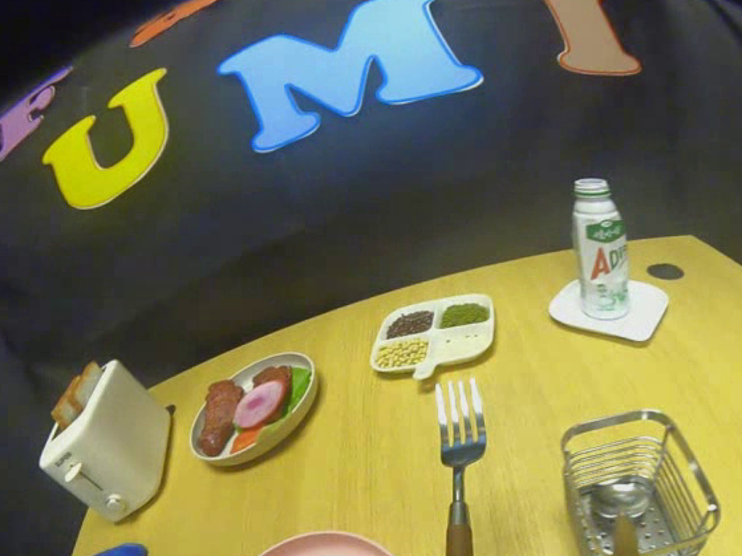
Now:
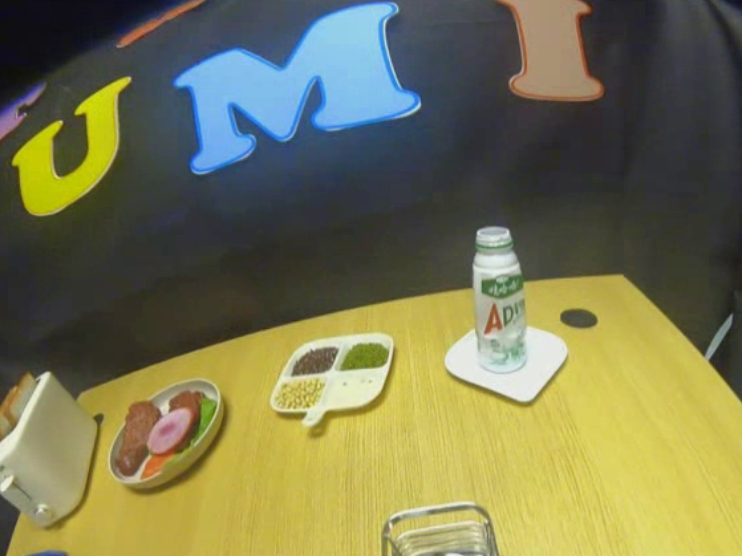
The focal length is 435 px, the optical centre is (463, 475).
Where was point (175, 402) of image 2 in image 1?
[260, 378]
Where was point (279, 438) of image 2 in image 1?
[385, 397]
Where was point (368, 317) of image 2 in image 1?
[454, 283]
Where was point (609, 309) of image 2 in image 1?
[691, 263]
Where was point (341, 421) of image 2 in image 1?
[452, 375]
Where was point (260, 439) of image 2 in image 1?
[364, 401]
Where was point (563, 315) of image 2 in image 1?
[650, 269]
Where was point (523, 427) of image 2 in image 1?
[645, 365]
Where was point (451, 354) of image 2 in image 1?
[554, 306]
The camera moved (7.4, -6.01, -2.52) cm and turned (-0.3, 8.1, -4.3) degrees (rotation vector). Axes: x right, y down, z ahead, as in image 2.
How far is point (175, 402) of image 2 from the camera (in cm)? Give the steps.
In image 1: (260, 378)
Lens distortion: too large to triangulate
Depth by eye ≈ 52.5 cm
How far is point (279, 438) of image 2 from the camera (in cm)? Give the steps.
In image 1: (385, 397)
Lens distortion: too large to triangulate
Depth by eye ≈ 48.5 cm
